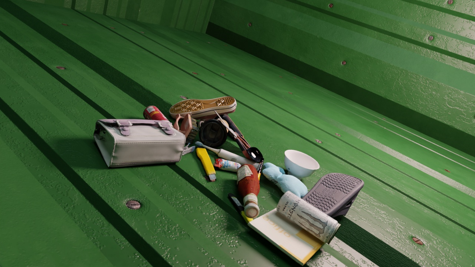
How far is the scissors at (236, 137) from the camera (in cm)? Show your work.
Opposite edges: (214, 110), (259, 161)
Physical size across the line of sight ~ 21.6 cm
Size in the image = sqrt((259 - 214)**2 + (161 - 110)**2) = 68 px
Focal length ~ 340 px
Distance = focal length * physical size / size in the image = 340 * 21.6 / 68 = 108.0 cm
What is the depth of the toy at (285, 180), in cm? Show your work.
Opposite edges: (263, 164), (307, 193)
Physical size across the line of sight ~ 15.2 cm
Size in the image = sqrt((307 - 263)**2 + (193 - 164)**2) = 53 px
Distance = focal length * physical size / size in the image = 340 * 15.2 / 53 = 97.5 cm
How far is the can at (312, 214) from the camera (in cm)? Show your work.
Opposite edges: (280, 199), (334, 234)
Physical size across the line of sight ~ 15.5 cm
Size in the image = sqrt((334 - 280)**2 + (234 - 199)**2) = 64 px
Distance = focal length * physical size / size in the image = 340 * 15.5 / 64 = 82.3 cm
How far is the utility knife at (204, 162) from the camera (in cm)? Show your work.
Opposite edges: (198, 147), (215, 181)
Physical size across the line of sight ~ 10.7 cm
Size in the image = sqrt((215 - 198)**2 + (181 - 147)**2) = 38 px
Distance = focal length * physical size / size in the image = 340 * 10.7 / 38 = 95.7 cm
